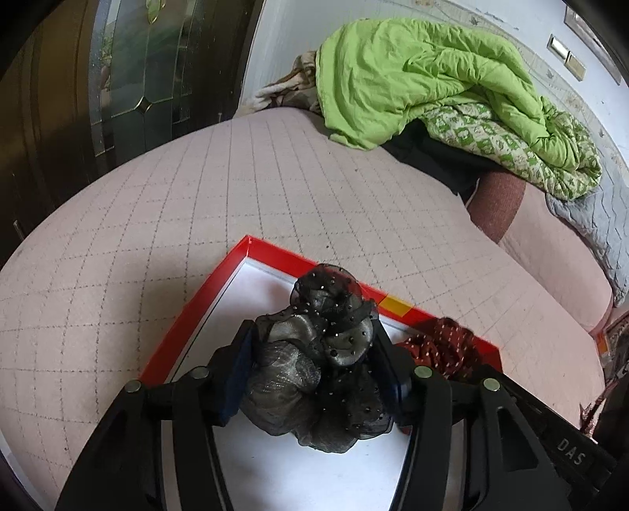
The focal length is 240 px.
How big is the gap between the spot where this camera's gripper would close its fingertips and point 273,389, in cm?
4.8

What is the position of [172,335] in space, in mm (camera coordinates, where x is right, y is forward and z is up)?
(-77, 113, -40)

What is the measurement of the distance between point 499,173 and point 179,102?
0.914 m

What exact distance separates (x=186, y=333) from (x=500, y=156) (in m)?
0.617

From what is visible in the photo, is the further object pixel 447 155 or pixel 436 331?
pixel 447 155

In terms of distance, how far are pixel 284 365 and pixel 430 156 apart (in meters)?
0.543

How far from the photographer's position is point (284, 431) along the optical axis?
0.088 meters

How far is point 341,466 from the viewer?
10.6cm

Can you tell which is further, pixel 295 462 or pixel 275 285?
pixel 275 285

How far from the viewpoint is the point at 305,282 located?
113 millimetres

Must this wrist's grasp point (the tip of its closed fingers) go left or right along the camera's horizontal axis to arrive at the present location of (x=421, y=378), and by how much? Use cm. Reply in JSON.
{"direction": "right", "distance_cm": 3.8}

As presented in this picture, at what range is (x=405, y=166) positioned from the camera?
17.64 inches

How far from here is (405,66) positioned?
363 millimetres

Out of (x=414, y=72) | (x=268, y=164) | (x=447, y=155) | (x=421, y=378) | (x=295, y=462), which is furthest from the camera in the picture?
(x=447, y=155)

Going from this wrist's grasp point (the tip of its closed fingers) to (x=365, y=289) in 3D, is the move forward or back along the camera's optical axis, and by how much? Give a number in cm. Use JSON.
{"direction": "forward", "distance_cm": 4.7}

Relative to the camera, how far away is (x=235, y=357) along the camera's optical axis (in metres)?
0.083

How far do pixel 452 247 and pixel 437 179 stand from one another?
8.93 inches

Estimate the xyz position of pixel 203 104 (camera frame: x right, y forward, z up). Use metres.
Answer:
(-0.373, 0.631, 0.541)

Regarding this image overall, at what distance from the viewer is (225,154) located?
308 mm

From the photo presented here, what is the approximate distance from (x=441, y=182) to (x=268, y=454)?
56.8 cm

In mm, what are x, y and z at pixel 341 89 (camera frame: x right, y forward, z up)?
(57, 391, 350)

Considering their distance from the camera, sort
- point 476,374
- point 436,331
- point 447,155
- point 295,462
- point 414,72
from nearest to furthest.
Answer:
point 295,462, point 476,374, point 436,331, point 414,72, point 447,155

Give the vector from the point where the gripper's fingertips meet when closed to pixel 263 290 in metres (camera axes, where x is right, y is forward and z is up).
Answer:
(-0.036, 0.047, 0.015)

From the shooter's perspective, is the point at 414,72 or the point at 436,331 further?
the point at 414,72

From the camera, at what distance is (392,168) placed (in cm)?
41.8

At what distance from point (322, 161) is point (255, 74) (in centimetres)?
69.2

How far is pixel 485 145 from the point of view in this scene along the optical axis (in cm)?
37.9
